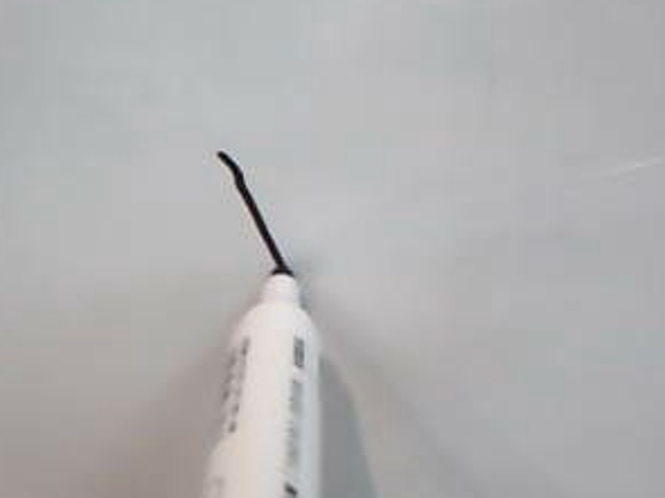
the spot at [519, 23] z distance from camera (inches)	6
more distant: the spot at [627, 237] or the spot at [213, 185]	spot at [213, 185]
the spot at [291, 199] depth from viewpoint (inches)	7
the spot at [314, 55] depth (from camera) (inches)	7
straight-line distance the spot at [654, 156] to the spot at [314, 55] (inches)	2
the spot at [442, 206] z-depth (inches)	7
